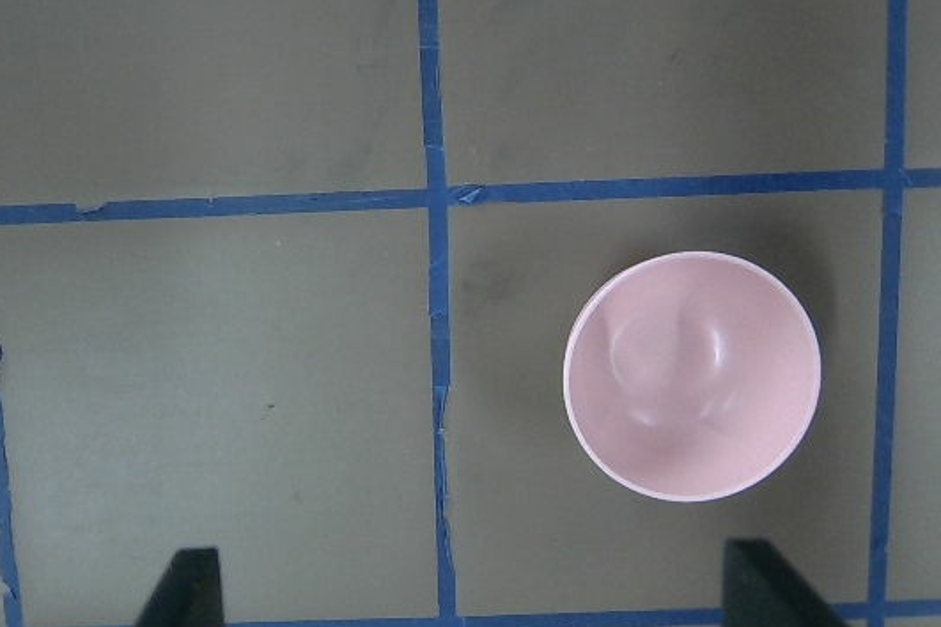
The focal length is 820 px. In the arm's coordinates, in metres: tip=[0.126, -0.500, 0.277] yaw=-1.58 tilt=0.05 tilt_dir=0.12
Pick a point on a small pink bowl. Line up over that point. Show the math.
Small pink bowl: at (693, 374)
Where the gripper would land: (437, 345)
Error right in the image ~ 0.135 m
Error up in the image ~ -0.019 m
Image right, in the arm's axes = (cos(yaw), sin(yaw)) = (cos(-1.58), sin(-1.58)) = (-0.009, -1.000)
Image up, in the arm's axes = (-sin(yaw), cos(yaw)) = (1.000, -0.009)
Move = error right * image right + error up * image up = 0.135 * (-0.009, -1.000) + (-0.019) * (1.000, -0.009) = (-0.020, -0.135) m
Target = tip + move = (0.126, -0.500) + (-0.020, -0.135) = (0.106, -0.635) m
Distance to move = sqrt((-0.020)**2 + (-0.135)**2) = 0.136 m
Lined up already (within 0.02 m)? 0.136 >= 0.02, so no
